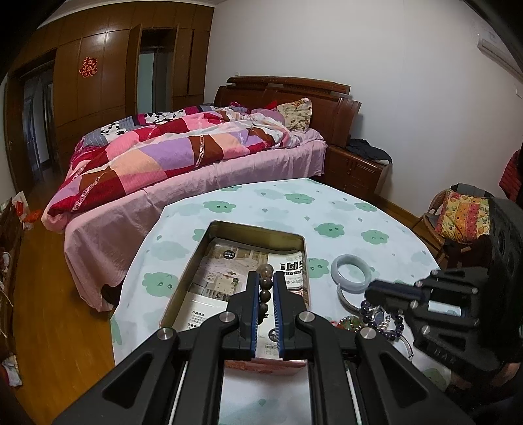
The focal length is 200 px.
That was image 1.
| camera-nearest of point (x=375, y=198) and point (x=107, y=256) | Point (x=107, y=256). |
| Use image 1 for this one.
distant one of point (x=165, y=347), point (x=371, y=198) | Point (x=371, y=198). |
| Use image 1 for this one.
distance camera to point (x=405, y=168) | 1.47 m. |
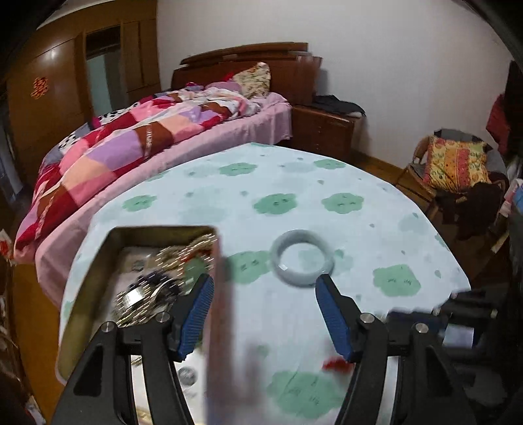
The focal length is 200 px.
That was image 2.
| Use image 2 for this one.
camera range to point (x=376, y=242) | 0.24 m. |
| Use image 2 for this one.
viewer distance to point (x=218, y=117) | 1.06 m. |
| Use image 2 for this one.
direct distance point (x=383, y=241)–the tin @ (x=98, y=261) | 0.36 m. |
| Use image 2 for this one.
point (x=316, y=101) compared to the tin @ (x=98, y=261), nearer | The tin @ (x=98, y=261). |
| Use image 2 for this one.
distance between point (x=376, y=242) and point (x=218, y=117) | 1.14 m. |
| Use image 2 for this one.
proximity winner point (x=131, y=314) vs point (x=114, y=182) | Point (x=131, y=314). |
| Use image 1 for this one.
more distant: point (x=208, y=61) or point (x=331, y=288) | Point (x=208, y=61). |
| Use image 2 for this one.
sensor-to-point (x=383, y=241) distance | 0.24 m. |
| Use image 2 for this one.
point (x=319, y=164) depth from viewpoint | 0.38 m. |
